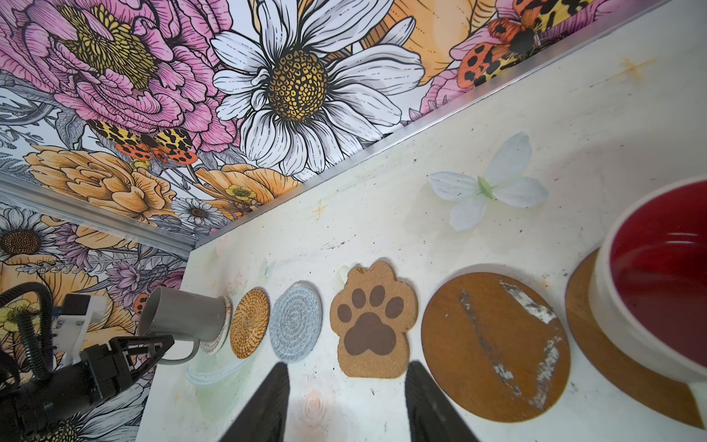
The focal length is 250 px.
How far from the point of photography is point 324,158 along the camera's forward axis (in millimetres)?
462

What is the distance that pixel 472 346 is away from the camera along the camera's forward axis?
213 millimetres

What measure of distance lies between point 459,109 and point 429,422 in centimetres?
34.7

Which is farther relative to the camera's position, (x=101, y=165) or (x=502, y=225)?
(x=101, y=165)

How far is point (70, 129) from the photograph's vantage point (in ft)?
1.357

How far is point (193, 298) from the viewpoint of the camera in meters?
0.451

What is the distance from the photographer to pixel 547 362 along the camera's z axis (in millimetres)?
181

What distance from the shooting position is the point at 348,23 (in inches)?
10.91

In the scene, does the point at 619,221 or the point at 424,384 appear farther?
the point at 619,221

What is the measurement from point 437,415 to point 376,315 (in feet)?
0.734

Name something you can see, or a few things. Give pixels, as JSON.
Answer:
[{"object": "clear patterned coaster", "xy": [218, 341]}]

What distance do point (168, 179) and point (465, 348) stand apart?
0.603m

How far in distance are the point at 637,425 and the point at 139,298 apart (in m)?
0.903

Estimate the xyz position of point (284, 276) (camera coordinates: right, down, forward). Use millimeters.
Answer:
(-105, 68, 425)

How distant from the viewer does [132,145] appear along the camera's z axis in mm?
440

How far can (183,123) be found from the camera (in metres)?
0.399

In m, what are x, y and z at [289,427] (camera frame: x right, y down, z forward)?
(-0.072, 0.228, 0.314)
